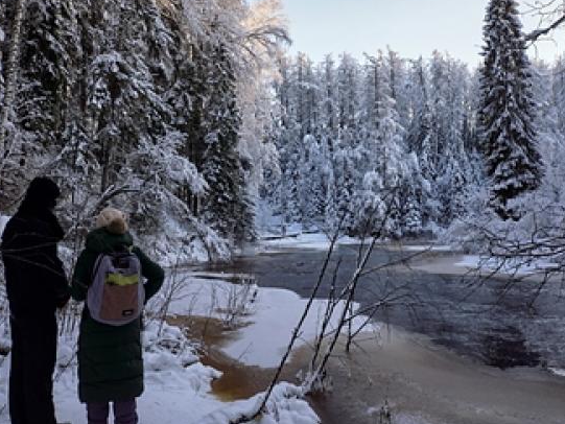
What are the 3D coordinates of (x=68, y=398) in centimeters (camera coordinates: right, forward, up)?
(-178, 399, -155)

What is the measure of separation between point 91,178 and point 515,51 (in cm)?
959

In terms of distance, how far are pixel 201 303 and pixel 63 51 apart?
651 cm

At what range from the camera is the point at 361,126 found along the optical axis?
43.0 m

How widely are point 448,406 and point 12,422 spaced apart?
433 centimetres

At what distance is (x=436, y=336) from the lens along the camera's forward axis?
852 centimetres

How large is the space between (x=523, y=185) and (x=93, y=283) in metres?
21.1

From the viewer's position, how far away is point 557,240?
8.30 feet

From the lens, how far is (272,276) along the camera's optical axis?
54.3ft

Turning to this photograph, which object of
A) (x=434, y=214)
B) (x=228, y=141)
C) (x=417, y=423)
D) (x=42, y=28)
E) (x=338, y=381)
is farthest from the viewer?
(x=434, y=214)

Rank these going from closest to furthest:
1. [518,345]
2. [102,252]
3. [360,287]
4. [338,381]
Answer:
[102,252] < [338,381] < [518,345] < [360,287]

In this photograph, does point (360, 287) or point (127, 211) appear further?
point (360, 287)

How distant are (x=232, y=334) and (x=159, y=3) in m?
11.0

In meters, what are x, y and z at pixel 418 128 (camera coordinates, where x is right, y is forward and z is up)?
(13.57, 47.72, 8.30)

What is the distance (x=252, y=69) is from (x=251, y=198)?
668cm

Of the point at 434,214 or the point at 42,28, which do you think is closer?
the point at 42,28

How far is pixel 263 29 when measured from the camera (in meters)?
19.2

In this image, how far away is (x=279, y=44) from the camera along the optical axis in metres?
19.6

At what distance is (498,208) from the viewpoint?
2043cm

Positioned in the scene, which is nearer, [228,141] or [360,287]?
[360,287]

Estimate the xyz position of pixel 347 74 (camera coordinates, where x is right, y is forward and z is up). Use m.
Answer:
(7.63, 56.34, 16.19)

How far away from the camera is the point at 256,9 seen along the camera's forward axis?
2029cm

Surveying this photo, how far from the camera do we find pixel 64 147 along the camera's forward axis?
10.1 m
